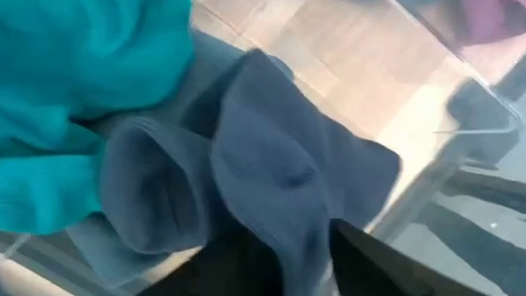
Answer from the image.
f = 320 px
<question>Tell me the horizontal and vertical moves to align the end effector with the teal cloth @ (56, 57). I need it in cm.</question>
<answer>Left by 7cm; up by 6cm.</answer>
